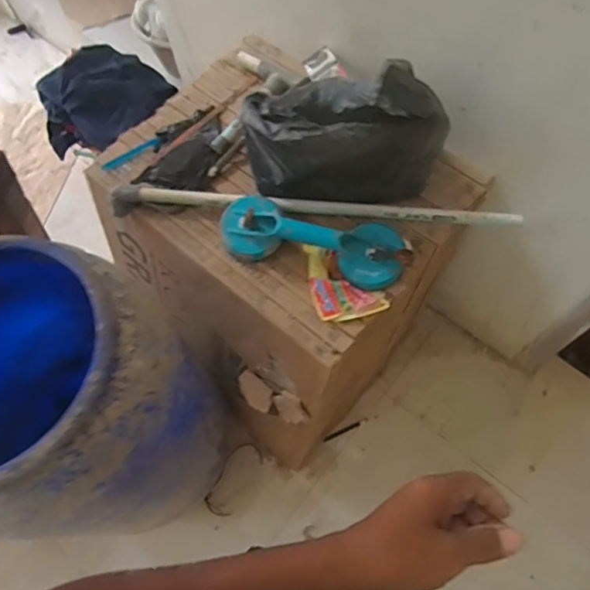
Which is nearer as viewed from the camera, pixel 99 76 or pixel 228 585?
pixel 228 585

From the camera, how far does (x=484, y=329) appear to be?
1.368 m

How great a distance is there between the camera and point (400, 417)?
53.30 inches

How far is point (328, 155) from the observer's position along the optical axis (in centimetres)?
74.0

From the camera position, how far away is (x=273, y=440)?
3.921ft

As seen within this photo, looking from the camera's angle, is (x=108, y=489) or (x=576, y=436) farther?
(x=576, y=436)

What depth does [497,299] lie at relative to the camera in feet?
4.175

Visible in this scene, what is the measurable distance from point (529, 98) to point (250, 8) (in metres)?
0.617

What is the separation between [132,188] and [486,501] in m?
0.758

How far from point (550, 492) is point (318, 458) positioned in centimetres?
59.0

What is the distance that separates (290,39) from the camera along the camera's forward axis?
104.5 centimetres

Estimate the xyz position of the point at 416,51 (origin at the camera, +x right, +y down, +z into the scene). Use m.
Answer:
(0.205, -0.409, 0.846)

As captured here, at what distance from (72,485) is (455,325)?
3.615ft

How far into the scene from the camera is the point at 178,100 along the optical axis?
1041 millimetres

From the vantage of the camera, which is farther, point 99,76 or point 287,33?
point 99,76

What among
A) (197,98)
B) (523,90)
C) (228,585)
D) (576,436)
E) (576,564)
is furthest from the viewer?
(576,436)

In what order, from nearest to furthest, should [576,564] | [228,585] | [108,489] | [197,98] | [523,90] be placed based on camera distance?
[228,585] < [108,489] < [523,90] < [197,98] < [576,564]

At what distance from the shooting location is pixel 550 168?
833 millimetres

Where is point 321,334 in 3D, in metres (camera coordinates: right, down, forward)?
(0.043, 0.063, 0.813)

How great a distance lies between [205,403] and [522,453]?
2.930ft

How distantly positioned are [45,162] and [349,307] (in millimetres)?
1380

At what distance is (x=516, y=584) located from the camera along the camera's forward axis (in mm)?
1149

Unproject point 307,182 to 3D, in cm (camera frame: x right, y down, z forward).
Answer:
(2.1, -18.6, 83.6)
